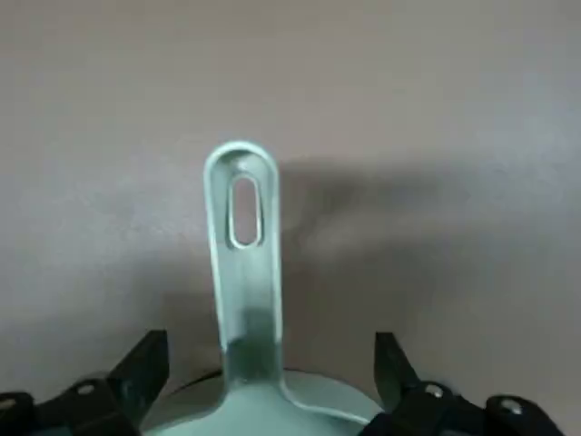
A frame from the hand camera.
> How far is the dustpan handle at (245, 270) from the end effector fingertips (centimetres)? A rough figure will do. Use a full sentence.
The gap from the gripper tips to the dustpan handle at (245, 270) is around 3 cm.
